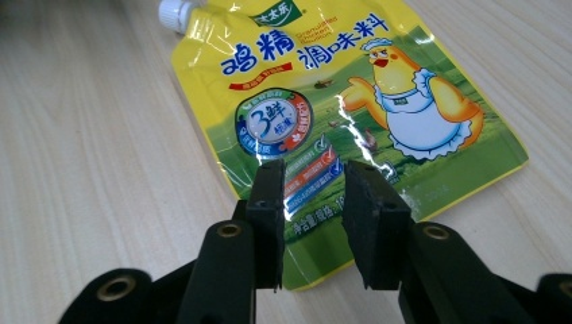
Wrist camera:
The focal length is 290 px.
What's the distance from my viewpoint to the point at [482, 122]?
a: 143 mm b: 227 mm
a
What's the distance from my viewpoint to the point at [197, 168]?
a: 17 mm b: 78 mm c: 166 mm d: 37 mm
c
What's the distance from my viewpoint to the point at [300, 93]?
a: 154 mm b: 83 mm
a
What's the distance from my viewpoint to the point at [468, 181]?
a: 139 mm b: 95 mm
a
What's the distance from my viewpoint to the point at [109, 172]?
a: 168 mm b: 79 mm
a
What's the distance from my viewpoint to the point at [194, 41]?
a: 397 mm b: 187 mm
b
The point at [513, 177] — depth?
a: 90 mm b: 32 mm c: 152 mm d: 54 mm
c
